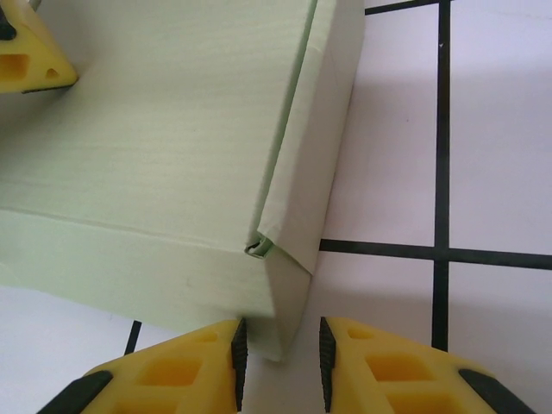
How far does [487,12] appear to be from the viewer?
0.12m

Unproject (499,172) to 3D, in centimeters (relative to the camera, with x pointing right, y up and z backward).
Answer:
(6.6, 1.1, -10.0)

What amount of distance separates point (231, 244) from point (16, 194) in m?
0.08

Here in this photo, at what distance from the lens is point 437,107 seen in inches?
4.49

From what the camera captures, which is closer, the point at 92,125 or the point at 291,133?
the point at 291,133

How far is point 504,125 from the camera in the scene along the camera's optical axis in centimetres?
10.4

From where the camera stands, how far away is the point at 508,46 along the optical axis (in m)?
0.11

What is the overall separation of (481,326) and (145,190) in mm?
94

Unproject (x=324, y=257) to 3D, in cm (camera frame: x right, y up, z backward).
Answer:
(1.6, -1.5, -10.9)

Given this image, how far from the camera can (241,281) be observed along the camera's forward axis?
0.258ft

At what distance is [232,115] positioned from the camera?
0.290 feet

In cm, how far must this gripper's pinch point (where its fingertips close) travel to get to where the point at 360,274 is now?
3.0

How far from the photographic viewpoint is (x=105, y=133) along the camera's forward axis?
10.4 cm

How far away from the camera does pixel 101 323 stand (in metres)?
0.13

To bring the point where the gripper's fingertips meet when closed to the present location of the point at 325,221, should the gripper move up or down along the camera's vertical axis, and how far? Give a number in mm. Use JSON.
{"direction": "up", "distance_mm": 31}

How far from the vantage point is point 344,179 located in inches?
4.58

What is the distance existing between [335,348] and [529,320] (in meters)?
0.05

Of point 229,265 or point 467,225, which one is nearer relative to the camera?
point 229,265

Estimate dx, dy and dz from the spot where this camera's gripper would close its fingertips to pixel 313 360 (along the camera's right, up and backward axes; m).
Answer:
(0.009, -0.010, -0.006)

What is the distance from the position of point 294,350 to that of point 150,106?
0.09 meters

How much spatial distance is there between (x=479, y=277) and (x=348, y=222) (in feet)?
0.13

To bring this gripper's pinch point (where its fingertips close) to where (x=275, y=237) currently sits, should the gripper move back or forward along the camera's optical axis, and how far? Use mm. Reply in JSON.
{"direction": "back", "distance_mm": 19}

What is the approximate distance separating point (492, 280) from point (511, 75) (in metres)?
0.07

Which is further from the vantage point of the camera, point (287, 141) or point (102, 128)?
point (102, 128)

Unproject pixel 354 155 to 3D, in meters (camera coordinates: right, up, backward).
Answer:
(0.028, 0.019, -0.118)
